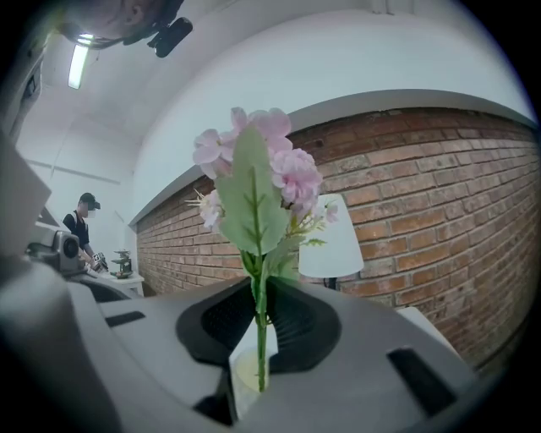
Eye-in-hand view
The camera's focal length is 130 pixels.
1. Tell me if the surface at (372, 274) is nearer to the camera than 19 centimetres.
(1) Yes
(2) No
(2) No
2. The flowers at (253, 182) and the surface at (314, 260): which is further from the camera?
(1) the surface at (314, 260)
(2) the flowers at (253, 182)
(1) the surface at (314, 260)
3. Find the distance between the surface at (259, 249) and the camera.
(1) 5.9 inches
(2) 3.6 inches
(2) 3.6 inches
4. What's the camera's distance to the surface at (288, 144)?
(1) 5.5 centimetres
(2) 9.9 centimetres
(2) 9.9 centimetres
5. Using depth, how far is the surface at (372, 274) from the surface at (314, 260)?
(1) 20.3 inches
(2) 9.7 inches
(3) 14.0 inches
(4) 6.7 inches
(2) 9.7 inches
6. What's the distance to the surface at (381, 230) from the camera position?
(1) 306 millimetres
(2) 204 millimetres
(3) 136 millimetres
(1) 306 millimetres
